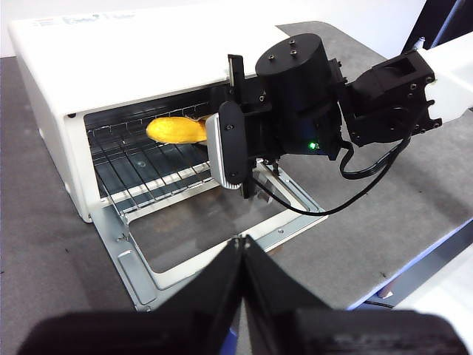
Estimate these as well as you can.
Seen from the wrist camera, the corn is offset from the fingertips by 7.4 centimeters to the left.
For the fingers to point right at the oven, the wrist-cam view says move up.
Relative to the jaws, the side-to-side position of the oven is 11.4 centimeters to the left.
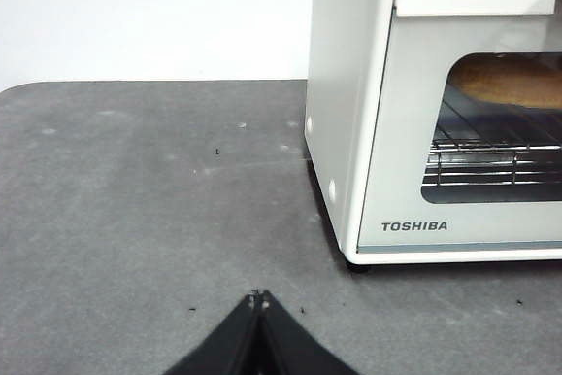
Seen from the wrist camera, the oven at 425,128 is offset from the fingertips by 8.7 centimeters to the right.
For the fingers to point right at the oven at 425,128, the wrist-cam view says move up.
